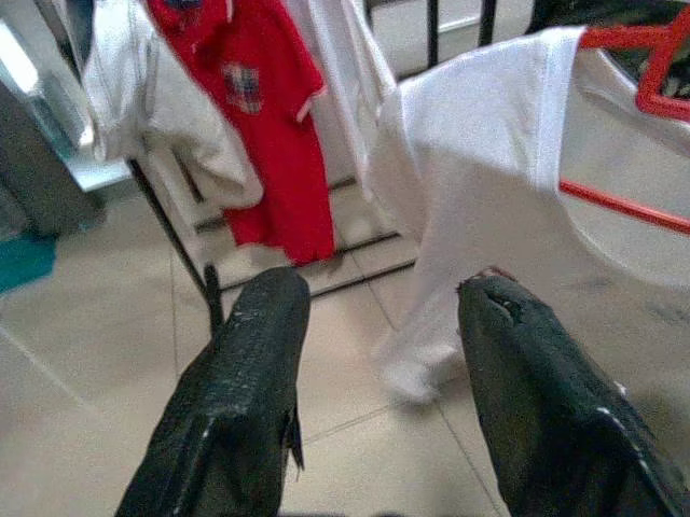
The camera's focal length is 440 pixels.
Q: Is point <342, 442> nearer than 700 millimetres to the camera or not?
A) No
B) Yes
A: A
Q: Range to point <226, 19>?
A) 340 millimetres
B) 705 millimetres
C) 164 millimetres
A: B
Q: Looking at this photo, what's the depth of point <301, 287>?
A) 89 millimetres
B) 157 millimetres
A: A
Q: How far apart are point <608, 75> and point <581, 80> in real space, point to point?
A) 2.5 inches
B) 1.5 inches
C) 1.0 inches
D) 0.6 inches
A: D
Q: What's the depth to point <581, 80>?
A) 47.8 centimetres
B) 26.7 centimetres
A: B
